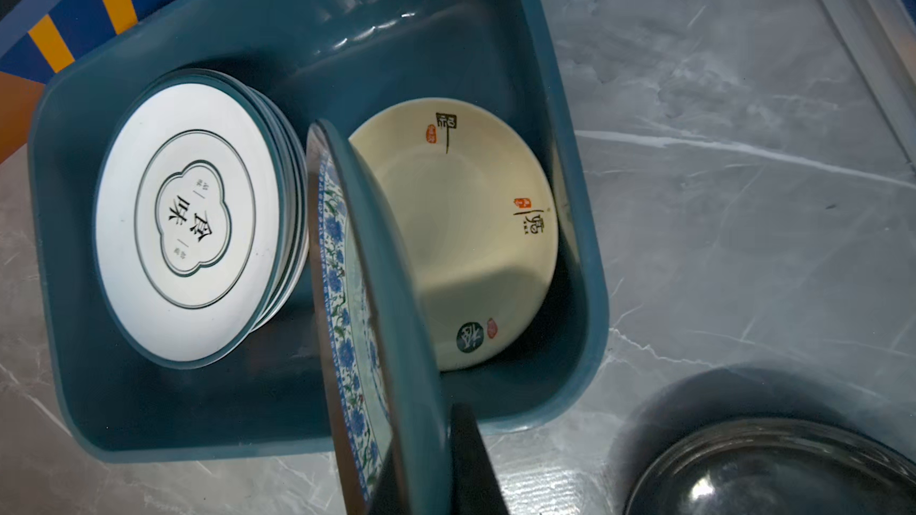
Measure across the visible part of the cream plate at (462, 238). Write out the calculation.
True size ~ 14.0 cm
Opposite edges: (424, 98), (518, 337)
Size in the image = sqrt((518 - 424)**2 + (337 - 98)**2) = 257 px
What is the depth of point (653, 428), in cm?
20.4
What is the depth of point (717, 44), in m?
0.197
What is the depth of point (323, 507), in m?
0.266
